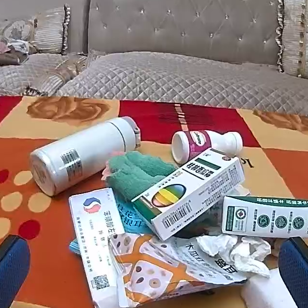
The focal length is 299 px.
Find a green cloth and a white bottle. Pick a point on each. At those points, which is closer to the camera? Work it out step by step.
Green cloth: pixel (137, 174), depth: about 32.4 cm
White bottle: pixel (81, 159), depth: about 37.2 cm
Compare the depths: 32.4 < 37.2
Closer to the camera: green cloth
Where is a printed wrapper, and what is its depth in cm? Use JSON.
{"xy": [159, 271], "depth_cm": 20.3}
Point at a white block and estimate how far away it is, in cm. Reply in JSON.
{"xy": [272, 302], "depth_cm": 21.6}
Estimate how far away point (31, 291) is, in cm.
24.6
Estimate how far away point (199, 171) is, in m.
0.28
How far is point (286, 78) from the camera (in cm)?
131.8
